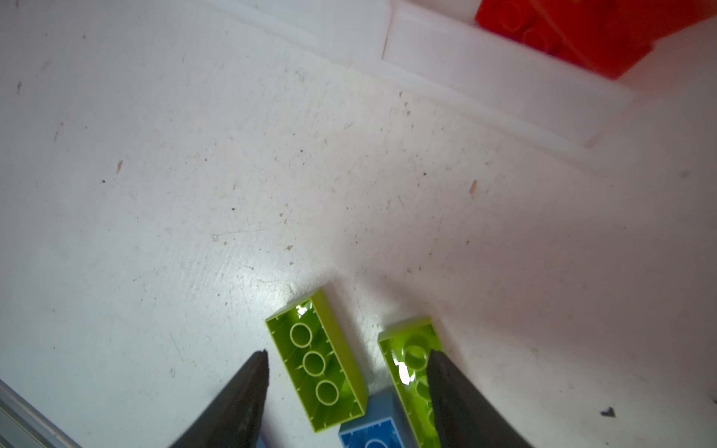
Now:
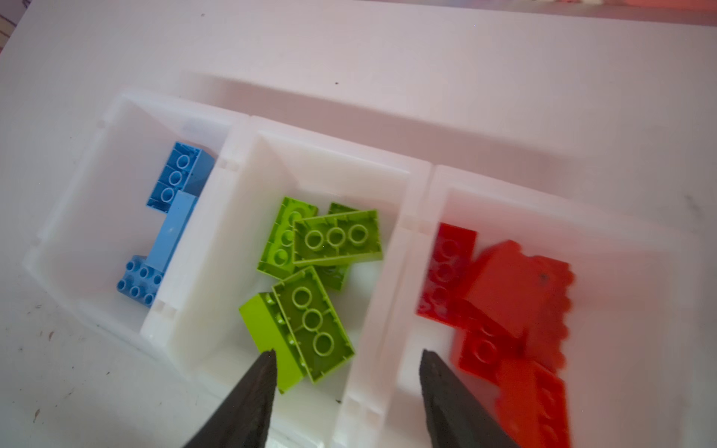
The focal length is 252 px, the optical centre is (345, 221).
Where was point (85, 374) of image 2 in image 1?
[60, 43]
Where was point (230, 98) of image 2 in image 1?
out of view
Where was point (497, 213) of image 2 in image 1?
out of view
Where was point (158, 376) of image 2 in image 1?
[138, 36]
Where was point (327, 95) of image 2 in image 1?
out of view
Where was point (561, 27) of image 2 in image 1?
out of view
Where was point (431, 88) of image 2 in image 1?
out of view
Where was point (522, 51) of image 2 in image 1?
out of view
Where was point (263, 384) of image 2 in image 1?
on the gripper
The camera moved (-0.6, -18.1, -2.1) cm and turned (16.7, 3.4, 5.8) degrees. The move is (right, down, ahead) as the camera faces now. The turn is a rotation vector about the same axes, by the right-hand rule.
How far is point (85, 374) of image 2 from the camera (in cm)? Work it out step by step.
Same point in image 1: (60, 43)
Lens distortion: small, but non-square pixels can throw off triangulation
Depth ≈ 23.2 cm
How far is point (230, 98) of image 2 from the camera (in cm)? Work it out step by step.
Same point in image 1: out of view, so can't triangulate
Depth ≈ 27.7 cm
